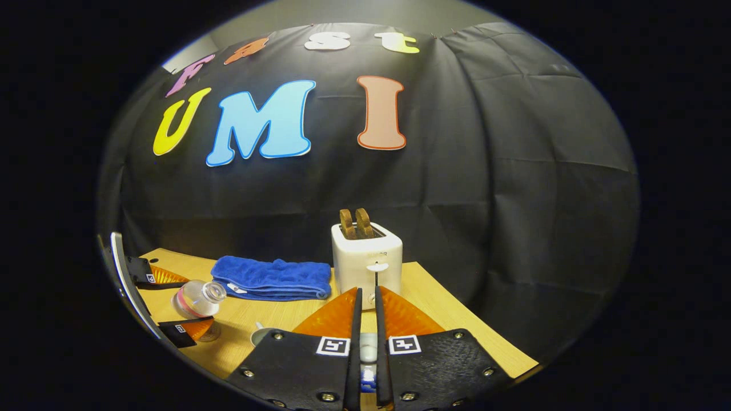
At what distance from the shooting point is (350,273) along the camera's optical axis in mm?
304

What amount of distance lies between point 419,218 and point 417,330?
523mm

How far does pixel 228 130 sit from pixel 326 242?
1.700 ft

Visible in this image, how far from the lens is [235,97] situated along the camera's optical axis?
382mm

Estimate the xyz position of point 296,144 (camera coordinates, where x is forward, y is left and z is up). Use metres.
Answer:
(0.449, 0.193, 0.208)

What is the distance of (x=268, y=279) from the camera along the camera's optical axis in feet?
1.20

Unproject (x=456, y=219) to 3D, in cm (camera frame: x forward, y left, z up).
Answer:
(51.8, -28.1, -3.3)

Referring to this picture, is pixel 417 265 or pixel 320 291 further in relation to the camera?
pixel 417 265

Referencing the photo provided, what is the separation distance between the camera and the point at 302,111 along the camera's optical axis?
0.44 metres

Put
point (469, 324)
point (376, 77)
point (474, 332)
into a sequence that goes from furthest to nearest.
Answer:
point (376, 77) > point (469, 324) > point (474, 332)

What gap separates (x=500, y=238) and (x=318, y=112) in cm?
67.2

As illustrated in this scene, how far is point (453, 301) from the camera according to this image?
31.8 cm

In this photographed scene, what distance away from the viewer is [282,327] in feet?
0.80

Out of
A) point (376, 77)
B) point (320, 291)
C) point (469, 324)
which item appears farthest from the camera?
point (376, 77)

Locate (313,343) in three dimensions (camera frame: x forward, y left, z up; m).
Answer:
(0.055, 0.022, -0.064)

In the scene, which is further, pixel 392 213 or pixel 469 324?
pixel 392 213

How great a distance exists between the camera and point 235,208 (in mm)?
438

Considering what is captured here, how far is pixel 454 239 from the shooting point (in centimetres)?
52.4

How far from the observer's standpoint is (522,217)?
13.73 inches

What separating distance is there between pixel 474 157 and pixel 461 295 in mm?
520

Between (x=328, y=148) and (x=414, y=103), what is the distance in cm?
36.8

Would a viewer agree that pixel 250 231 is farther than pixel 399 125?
No

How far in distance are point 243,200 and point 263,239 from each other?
0.14 m
